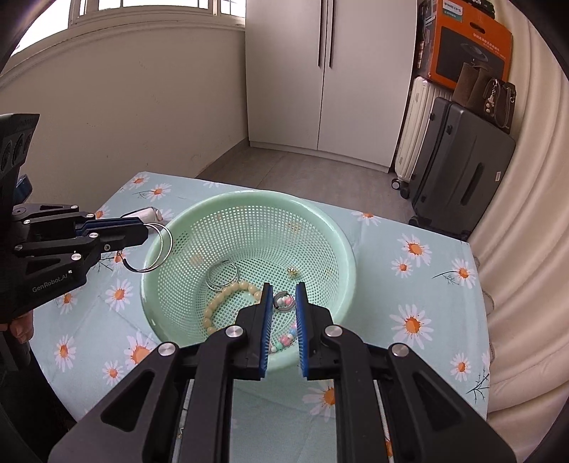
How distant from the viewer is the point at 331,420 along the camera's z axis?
155 mm

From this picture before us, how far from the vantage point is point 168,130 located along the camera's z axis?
78.9 centimetres

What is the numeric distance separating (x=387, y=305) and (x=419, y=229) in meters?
0.176

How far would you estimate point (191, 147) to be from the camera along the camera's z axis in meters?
0.979

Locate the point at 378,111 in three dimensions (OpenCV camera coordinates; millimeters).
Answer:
(565, -729, 1019)

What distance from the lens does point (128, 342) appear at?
19.8 centimetres

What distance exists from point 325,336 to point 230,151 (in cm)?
141.1

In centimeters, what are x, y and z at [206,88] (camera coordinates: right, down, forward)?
(-38.7, -76.8, 88.8)

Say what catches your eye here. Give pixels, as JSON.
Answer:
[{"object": "small silver ring", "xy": [283, 302]}, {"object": "pastel bead bracelet", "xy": [285, 342]}, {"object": "mint-green mesh basket", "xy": [249, 195]}, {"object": "cream bead bracelet", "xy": [228, 294]}]

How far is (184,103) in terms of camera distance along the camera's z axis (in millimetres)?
804

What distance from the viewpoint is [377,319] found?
0.758 feet

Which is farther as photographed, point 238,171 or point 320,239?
point 238,171

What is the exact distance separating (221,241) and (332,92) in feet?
3.924

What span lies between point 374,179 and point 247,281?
3.960ft

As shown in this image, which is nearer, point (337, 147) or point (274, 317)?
point (274, 317)

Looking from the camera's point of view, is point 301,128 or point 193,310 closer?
point 193,310

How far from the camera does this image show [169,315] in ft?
0.602

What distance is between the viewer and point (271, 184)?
3.774ft
